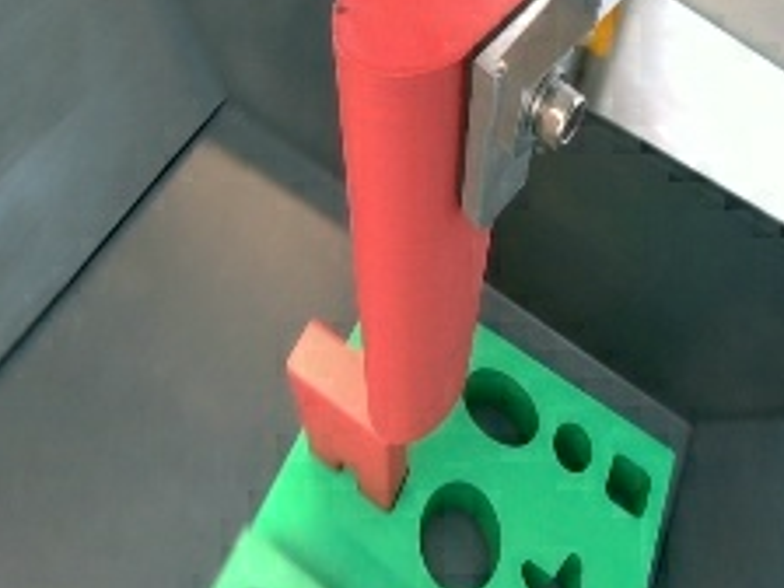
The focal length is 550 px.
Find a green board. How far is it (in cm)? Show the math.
Position in the image: (565, 502)
Endpoints: (264, 507), (666, 507)
Size in pixels = 666 - 264 = 402 px
Actual size ~ 26.5 cm
Depth = focal length * actual size / size in pixels = 550 * 26.5 / 402 = 36.3 cm
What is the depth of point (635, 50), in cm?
41.9
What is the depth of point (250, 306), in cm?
47.1
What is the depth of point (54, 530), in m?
0.39
